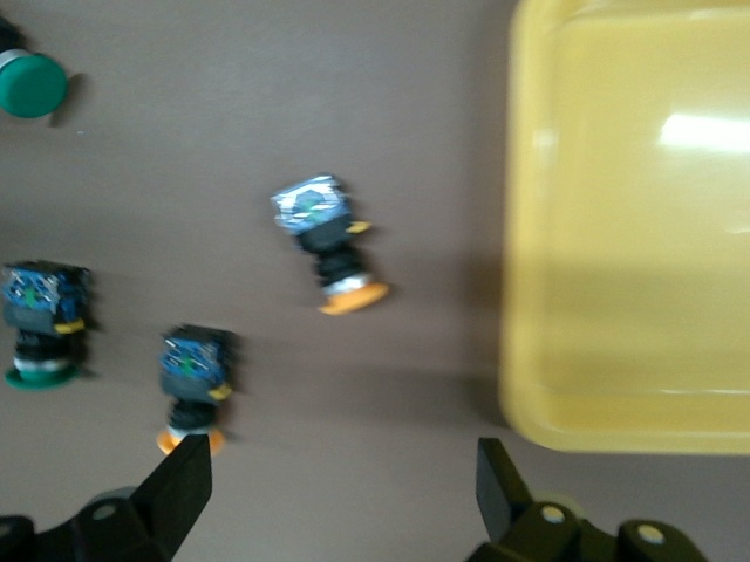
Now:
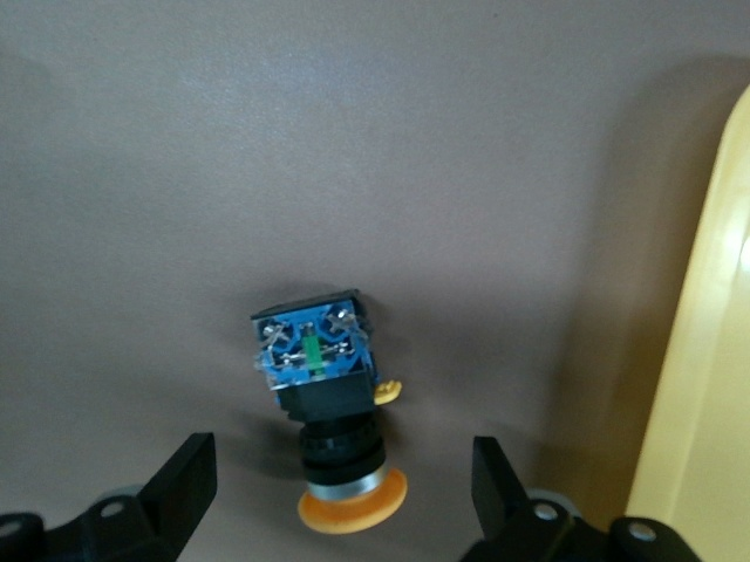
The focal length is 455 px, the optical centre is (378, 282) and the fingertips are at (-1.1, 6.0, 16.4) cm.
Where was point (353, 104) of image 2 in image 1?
[309, 61]
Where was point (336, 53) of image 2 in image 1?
[293, 29]
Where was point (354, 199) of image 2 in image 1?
[321, 120]
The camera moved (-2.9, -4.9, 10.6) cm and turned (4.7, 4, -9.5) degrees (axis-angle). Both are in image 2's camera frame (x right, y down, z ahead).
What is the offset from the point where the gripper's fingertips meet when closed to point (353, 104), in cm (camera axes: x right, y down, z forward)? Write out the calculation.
In image 1: (309, 61)
Lens distortion: small
Without the rotation = (309, 61) rotated by (-4.7, -4, 9.5) degrees = (313, 93)
Parallax in x = 313 − 353 = -40 px
Pixels from centre = 313 − 378 = -65 px
Depth = (focal length × move right − pixels from centre × move ahead) / parallax = (455 × (-2.9) − (-65) × 10.6) / (-40) = (-1319.5 − (-689)) / (-40) = -630.5 / (-40) = 15.8 cm
Right of the camera = (x − centre x) × depth / focal length = (353 − 378) × 15.8 / 455 = -0.9 cm
Down from the camera = (y − centre y) × depth / focal length = (104 − 282) × 15.8 / 455 = -6.2 cm
Offset = (right, down, depth) − fingertips = (-0.9, -6.2, 15.8) − (-1.1, 6.0, 16.4) = (0.2, -12.2, -0.6) cm
Between the fingers? no
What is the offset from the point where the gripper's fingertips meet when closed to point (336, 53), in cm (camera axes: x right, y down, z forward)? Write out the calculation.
In image 1: (293, 29)
Lens distortion: small
Without the rotation = (293, 29) rotated by (-4.7, -4, 9.5) degrees = (303, 60)
Parallax in x = 303 − 336 = -33 px
Pixels from centre = 303 − 378 = -75 px
Depth = (focal length × move right − pixels from centre × move ahead) / parallax = (455 × (-2.9) − (-75) × 10.6) / (-33) = (-1319.5 − (-795)) / (-33) = -524.5 / (-33) = 15.9 cm
Right of the camera = (x − centre x) × depth / focal length = (336 − 378) × 15.9 / 455 = -1.5 cm
Down from the camera = (y − centre y) × depth / focal length = (53 − 282) × 15.9 / 455 = -8.0 cm
Offset = (right, down, depth) − fingertips = (-1.5, -8.0, 15.9) − (-1.1, 6.0, 16.4) = (-0.4, -14.0, -0.5) cm
Between the fingers? no
